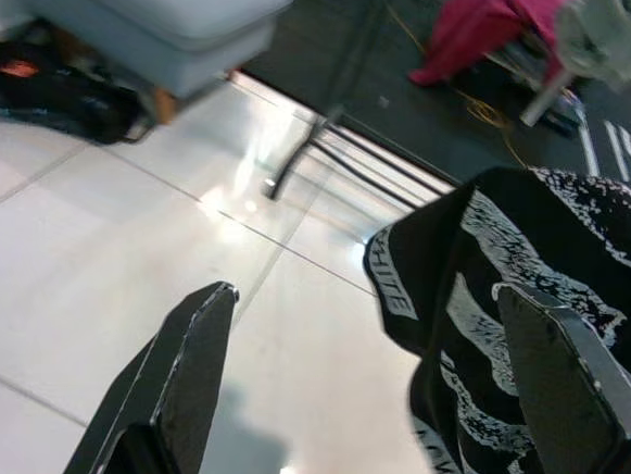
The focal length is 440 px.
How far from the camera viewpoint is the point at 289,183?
1.174 metres

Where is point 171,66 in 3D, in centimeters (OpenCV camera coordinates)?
(-33.2, -38.7, 99.1)

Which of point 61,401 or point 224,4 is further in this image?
point 224,4

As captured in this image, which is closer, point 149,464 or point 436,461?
point 149,464

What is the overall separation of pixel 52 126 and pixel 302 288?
2.233ft

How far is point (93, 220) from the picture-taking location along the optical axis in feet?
3.000

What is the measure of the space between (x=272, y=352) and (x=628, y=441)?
83.7 cm

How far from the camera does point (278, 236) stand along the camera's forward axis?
104.7 cm

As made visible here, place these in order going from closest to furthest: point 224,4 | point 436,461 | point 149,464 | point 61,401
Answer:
point 149,464 < point 436,461 < point 61,401 < point 224,4

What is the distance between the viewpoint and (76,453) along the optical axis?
65mm

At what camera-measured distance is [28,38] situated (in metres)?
1.051

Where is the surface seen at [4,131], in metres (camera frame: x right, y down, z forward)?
(-0.690, -0.235, 0.972)

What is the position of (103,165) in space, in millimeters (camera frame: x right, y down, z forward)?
(-483, -162, 992)

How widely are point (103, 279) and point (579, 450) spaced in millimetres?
902

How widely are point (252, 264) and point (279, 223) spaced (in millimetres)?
143

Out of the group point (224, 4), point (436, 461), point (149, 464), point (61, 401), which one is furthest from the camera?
point (224, 4)

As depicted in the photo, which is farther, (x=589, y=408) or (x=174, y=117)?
(x=174, y=117)

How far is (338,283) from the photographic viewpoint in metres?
1.014

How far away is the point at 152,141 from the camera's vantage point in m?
1.098

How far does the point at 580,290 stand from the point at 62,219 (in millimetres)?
945

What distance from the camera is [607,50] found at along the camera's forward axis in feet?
2.596

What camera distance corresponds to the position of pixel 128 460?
0.217 feet

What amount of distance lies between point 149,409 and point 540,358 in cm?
7.7
